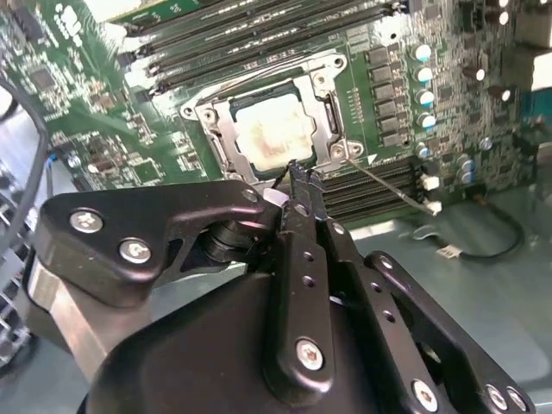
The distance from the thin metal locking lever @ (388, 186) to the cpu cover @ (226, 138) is 4.5 inches.
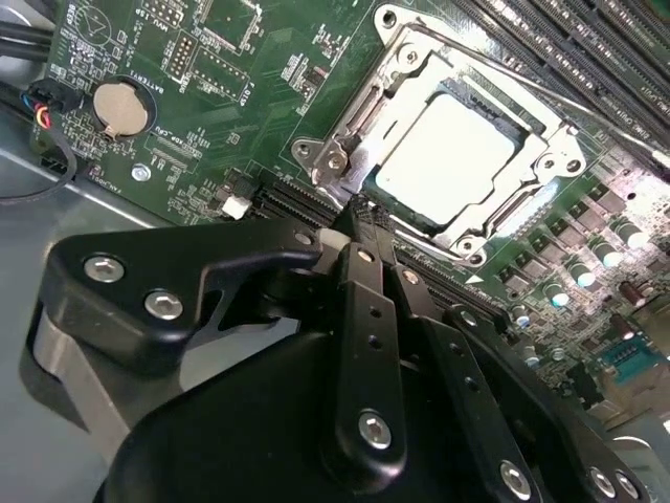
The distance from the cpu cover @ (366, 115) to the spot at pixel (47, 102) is 4.4 inches.
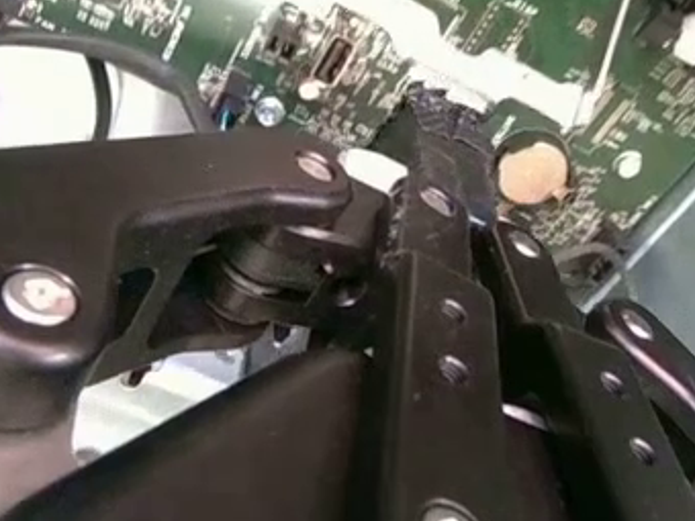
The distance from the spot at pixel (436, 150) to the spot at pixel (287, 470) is 3.3 inches.
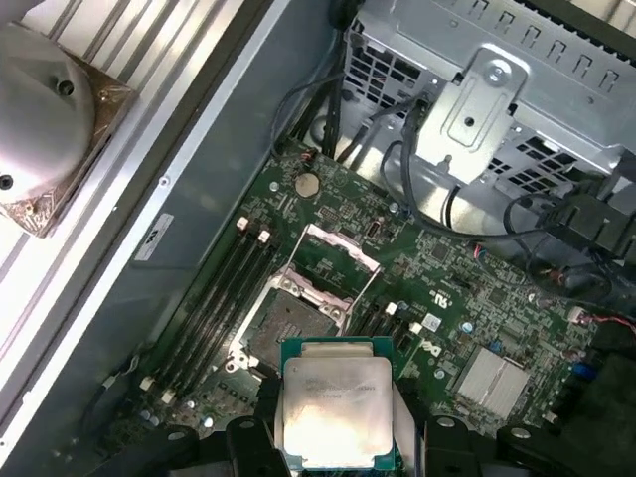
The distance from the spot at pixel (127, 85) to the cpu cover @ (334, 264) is 10.0 inches.
